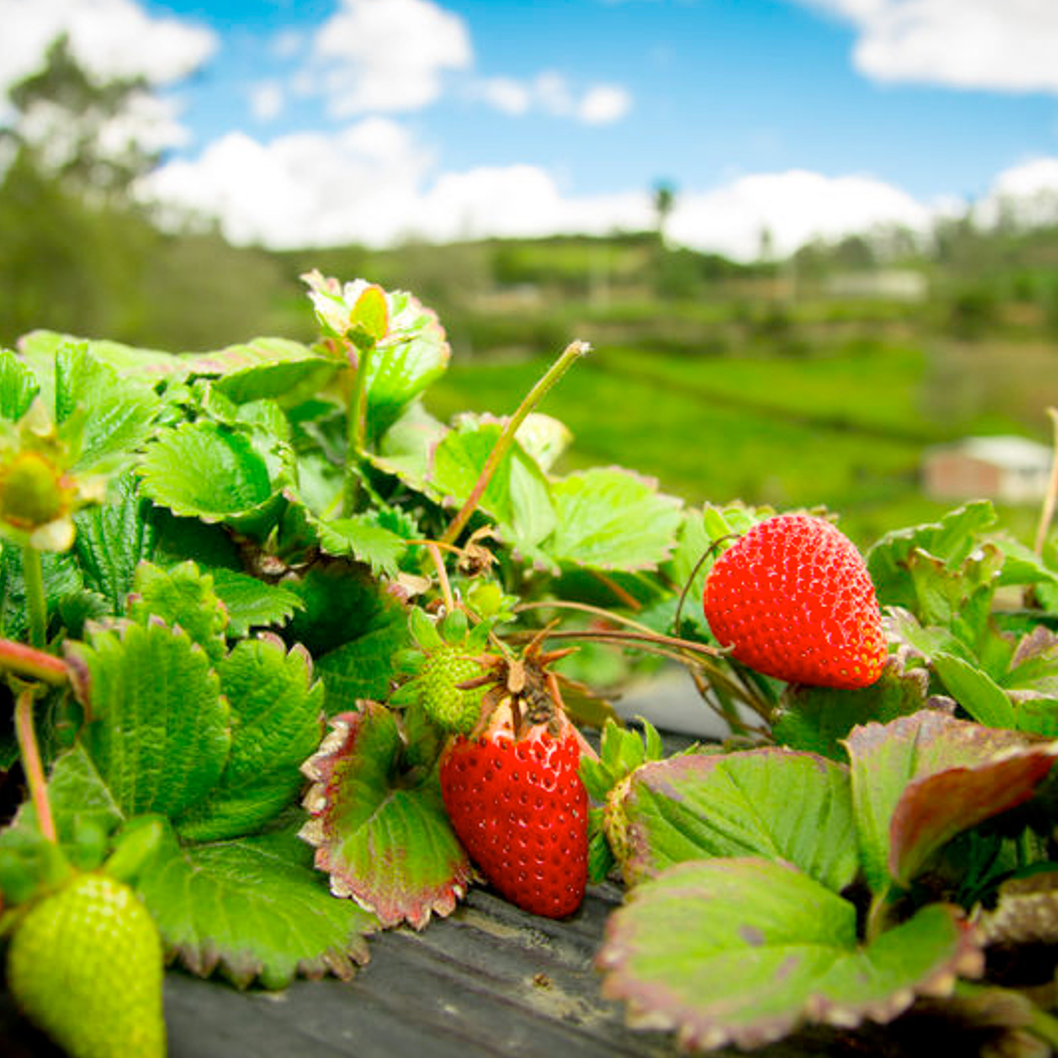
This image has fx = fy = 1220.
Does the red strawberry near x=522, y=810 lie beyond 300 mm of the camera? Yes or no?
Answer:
No.
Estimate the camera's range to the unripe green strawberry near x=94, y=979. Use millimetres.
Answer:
173 mm.
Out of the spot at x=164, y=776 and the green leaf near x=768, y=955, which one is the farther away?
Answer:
The spot at x=164, y=776.
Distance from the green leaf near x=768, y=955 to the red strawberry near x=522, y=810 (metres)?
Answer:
0.060 m.
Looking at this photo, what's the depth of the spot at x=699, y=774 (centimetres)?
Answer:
23.1 cm.
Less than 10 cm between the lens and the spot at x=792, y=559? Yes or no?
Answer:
No.
